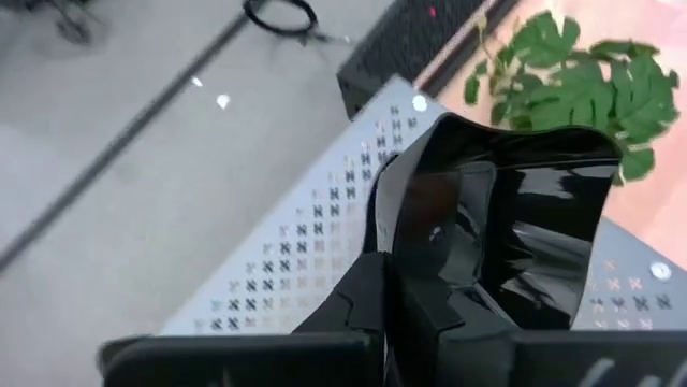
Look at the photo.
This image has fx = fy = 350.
depth of the spot at pixel (77, 87) = 1.58 metres
z offset the spot at pixel (223, 159) from the spot at pixel (301, 273) = 1.16 metres
the spot at pixel (221, 43) depth from viewpoint = 1.54 metres
the spot at pixel (278, 289) z distance from camera = 0.22 metres
the spot at pixel (235, 33) depth value = 1.54 metres
the spot at pixel (187, 204) distance from lens = 1.35 metres
